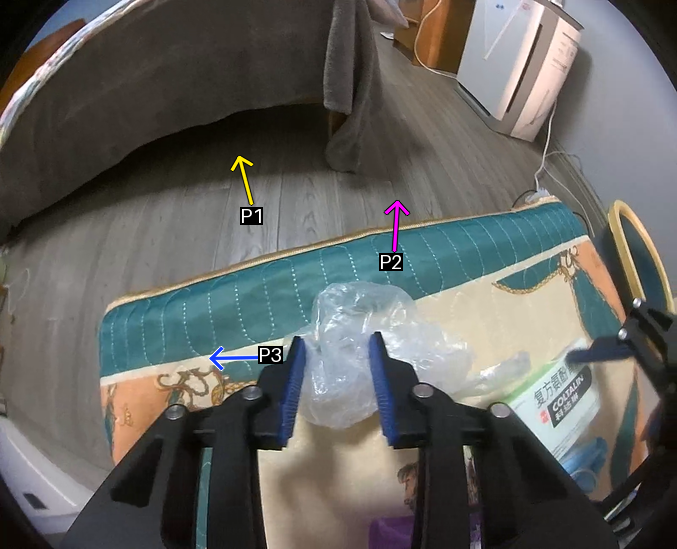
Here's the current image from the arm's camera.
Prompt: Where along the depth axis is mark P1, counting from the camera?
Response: I'd estimate 558 mm.

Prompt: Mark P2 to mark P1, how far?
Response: ~396 mm

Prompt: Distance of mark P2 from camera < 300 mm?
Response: no

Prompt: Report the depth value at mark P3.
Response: It's roughly 139 mm from the lens.

